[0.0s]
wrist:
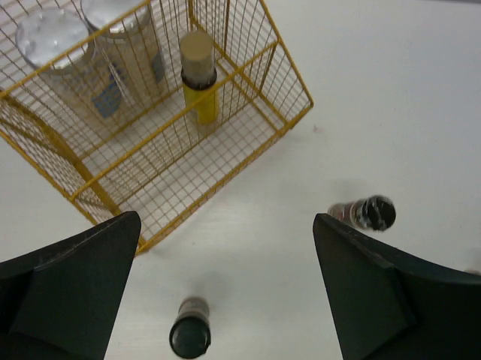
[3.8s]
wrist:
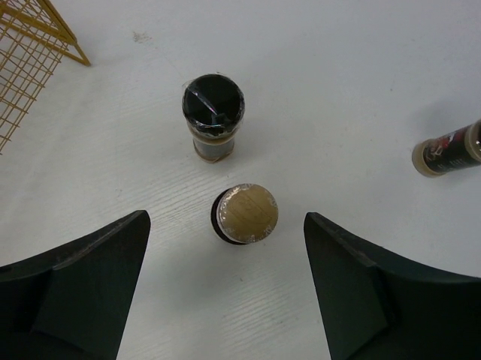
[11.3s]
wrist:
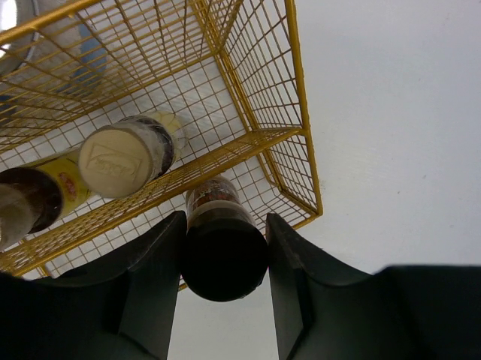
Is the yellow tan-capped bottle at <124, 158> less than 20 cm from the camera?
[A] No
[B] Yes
[B] Yes

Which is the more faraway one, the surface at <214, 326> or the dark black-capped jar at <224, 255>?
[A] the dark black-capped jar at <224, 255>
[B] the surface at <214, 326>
[B] the surface at <214, 326>

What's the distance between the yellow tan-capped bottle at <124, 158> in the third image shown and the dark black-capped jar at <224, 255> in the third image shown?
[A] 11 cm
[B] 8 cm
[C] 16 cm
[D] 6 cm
[D] 6 cm

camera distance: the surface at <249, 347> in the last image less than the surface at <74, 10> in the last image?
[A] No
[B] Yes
[A] No

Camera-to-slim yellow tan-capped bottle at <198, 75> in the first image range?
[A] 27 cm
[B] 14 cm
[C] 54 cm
[A] 27 cm

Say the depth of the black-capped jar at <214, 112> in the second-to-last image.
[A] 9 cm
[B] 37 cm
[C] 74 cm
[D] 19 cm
[D] 19 cm

